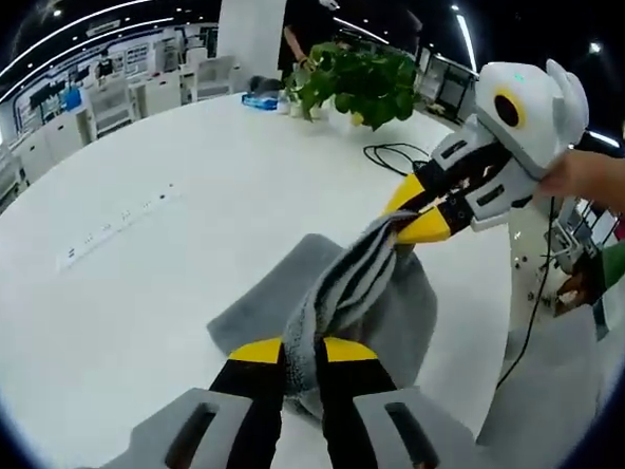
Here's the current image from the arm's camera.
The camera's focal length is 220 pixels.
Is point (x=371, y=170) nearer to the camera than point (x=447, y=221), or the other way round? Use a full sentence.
For point (x=447, y=221) versus point (x=371, y=170), closer to the camera is point (x=447, y=221).

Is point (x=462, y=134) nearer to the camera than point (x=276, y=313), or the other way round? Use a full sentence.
For point (x=276, y=313) versus point (x=462, y=134), closer to the camera is point (x=462, y=134).

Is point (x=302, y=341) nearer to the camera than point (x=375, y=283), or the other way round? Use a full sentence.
For point (x=375, y=283) versus point (x=302, y=341), closer to the camera is point (x=302, y=341).

